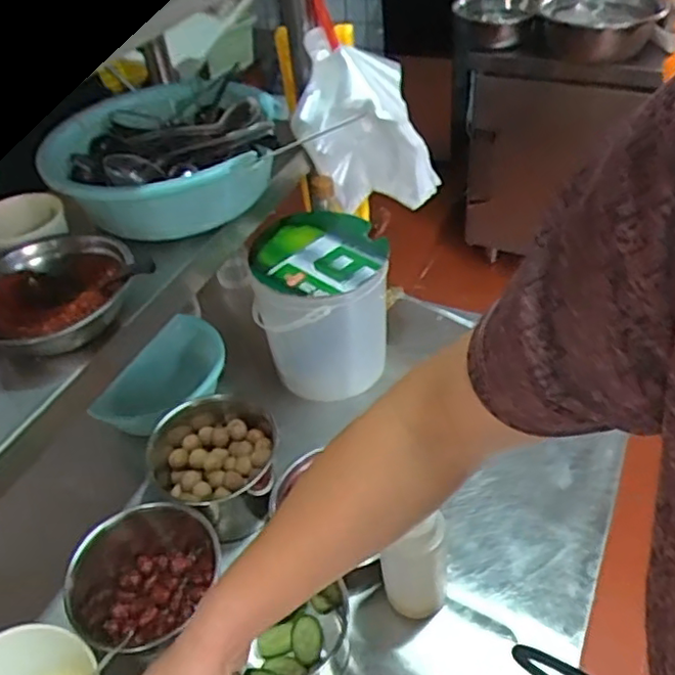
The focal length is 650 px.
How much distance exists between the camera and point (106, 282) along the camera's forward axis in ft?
2.061

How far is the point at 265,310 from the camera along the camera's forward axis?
0.827 meters

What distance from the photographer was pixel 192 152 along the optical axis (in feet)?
2.494

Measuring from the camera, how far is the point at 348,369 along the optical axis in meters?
0.887

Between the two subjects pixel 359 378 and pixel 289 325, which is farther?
pixel 359 378

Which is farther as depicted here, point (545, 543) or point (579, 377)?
point (545, 543)

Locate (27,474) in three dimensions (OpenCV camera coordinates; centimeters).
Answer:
(-38.8, 17.1, 81.4)

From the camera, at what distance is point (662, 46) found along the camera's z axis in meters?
1.620

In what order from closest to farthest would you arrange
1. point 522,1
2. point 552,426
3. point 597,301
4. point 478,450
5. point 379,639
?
point 597,301 → point 552,426 → point 478,450 → point 379,639 → point 522,1

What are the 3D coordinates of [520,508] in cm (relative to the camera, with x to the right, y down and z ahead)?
(21.8, 20.4, 77.5)

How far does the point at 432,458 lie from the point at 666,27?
1.532m

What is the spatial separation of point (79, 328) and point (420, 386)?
0.321 meters

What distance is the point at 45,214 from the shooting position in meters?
0.725

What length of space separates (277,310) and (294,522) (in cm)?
38.4

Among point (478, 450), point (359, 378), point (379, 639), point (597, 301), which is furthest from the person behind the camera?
point (359, 378)

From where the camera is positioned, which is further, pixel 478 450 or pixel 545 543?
pixel 545 543

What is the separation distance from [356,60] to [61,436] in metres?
0.593

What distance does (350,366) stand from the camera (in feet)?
2.908

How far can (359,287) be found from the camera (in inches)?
31.27

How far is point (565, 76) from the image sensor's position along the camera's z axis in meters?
1.627

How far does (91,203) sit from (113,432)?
1.072ft

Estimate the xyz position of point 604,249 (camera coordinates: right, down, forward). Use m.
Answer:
(0.104, -0.034, 0.253)

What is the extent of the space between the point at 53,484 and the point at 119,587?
194 mm
